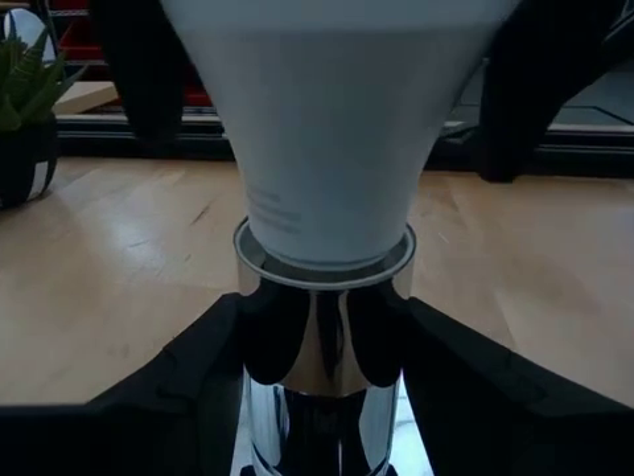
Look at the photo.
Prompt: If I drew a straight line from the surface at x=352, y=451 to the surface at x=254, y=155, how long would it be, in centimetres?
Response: The distance is about 6.7 cm.

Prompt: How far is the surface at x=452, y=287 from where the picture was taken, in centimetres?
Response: I'd say 22.0 cm.

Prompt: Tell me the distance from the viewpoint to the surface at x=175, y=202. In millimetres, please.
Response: I'd estimate 299 mm.

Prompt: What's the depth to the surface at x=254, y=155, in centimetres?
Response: Roughly 6.7 cm from the viewpoint.

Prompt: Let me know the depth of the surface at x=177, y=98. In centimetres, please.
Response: About 7.6 cm.

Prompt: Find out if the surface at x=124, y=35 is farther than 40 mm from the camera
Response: Yes.

